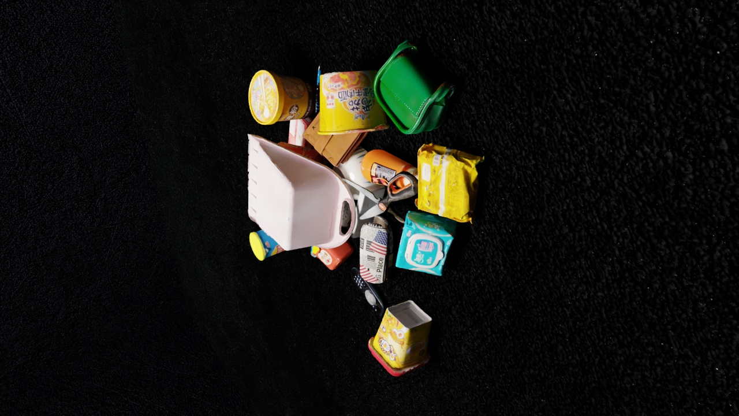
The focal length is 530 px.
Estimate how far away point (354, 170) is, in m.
1.11
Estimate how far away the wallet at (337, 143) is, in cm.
112.3
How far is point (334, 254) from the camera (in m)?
1.29
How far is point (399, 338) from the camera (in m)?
1.09
